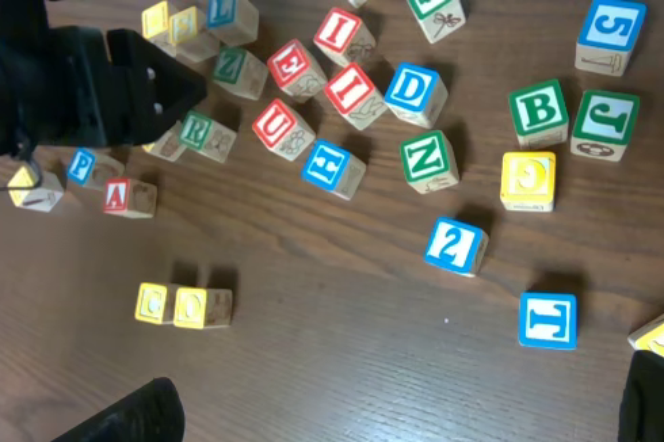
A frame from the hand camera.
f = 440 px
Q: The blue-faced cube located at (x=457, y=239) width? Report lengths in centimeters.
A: 3.4
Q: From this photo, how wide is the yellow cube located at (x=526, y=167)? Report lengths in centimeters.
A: 3.0
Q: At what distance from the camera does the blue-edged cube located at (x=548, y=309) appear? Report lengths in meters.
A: 0.246
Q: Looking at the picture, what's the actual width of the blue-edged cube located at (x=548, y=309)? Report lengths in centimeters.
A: 3.0
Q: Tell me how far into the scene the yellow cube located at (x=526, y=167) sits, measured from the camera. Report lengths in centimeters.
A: 26.0
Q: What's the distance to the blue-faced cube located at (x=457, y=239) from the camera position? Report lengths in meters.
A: 0.270
